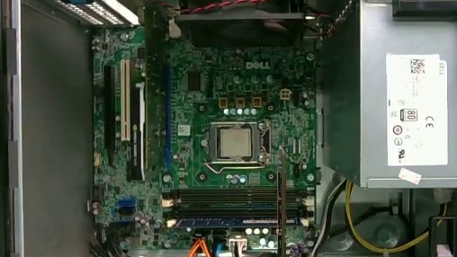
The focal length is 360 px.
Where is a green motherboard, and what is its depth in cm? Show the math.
Location: (194, 123)
Endpoints: (94, 137), (315, 139)
Apparent span = sqrt((315 - 94)^2 + (139 - 137)^2) = 221 px
Real span ≈ 24.1 cm
Distance = focal length * real span / apparent span = 360 * 24.1 / 221 = 39.3 cm
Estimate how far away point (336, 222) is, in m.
0.40
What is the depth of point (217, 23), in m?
0.26
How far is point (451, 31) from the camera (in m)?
0.25
